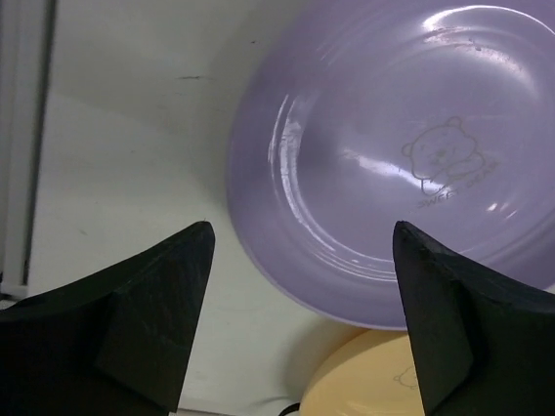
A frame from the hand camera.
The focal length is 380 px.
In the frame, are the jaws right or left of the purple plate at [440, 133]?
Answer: left
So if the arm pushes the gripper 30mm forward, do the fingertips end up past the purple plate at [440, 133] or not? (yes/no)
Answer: no
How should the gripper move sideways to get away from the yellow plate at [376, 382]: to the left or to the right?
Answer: left
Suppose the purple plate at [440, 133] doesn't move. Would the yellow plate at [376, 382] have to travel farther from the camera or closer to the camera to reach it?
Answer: closer
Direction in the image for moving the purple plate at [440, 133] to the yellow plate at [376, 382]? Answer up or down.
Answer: down
